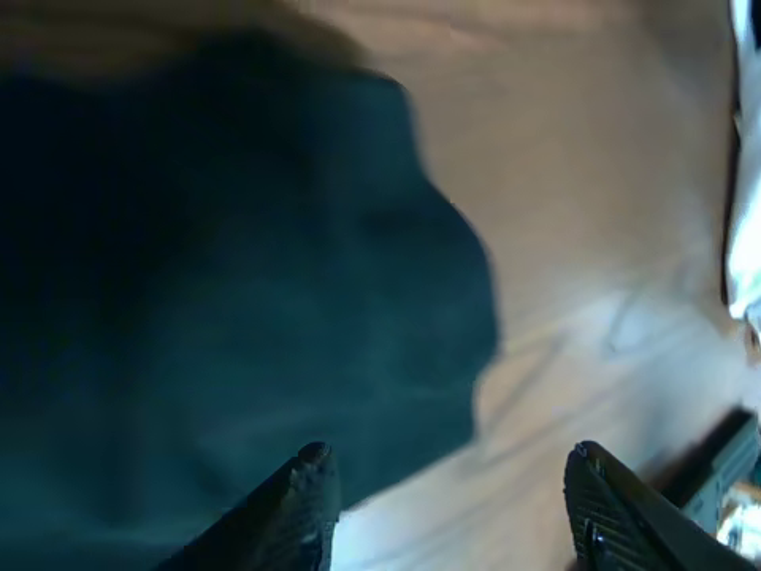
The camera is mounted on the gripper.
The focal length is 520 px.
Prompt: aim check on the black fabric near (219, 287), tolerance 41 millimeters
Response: No

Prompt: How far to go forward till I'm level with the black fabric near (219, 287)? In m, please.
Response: I'd say 0.051 meters.

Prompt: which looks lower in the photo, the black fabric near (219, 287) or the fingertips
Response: The fingertips are lower in the photo.

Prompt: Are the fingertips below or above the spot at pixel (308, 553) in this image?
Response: In the image, the fingertips are above the spot at pixel (308, 553).

